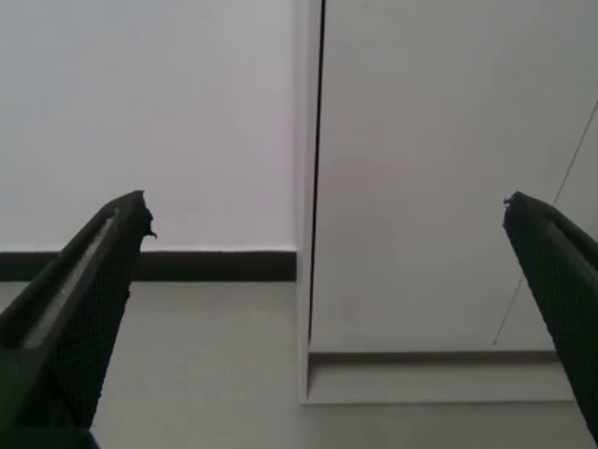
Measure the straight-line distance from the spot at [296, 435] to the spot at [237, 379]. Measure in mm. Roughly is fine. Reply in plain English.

Straight-line distance, the spot at [296, 435] to the spot at [237, 379]: 102 mm.

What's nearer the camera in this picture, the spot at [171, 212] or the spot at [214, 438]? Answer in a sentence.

From the camera's viewpoint, the closer of the spot at [171, 212] and the spot at [214, 438] is the spot at [214, 438].

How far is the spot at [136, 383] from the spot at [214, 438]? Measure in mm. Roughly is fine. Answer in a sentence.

Between the spot at [136, 383] and the spot at [214, 438], the distance is 125 mm.

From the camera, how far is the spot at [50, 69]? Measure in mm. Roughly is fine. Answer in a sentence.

The camera's distance to the spot at [50, 69] comes out to 538 mm.

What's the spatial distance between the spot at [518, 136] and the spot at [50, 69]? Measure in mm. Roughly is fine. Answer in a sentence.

The Euclidean distance from the spot at [518, 136] to the spot at [50, 69] measures 499 mm.

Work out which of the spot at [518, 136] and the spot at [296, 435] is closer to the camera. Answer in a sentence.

Comparing how far the spot at [518, 136] and the spot at [296, 435] are from the camera, the nearer is the spot at [518, 136].

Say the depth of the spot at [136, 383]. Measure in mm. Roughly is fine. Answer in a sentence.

Along the camera's viewing axis, the spot at [136, 383] is 595 mm out.

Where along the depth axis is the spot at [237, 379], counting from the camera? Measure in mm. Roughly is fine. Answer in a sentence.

Relative to the camera, the spot at [237, 379] sits at a depth of 604 mm.

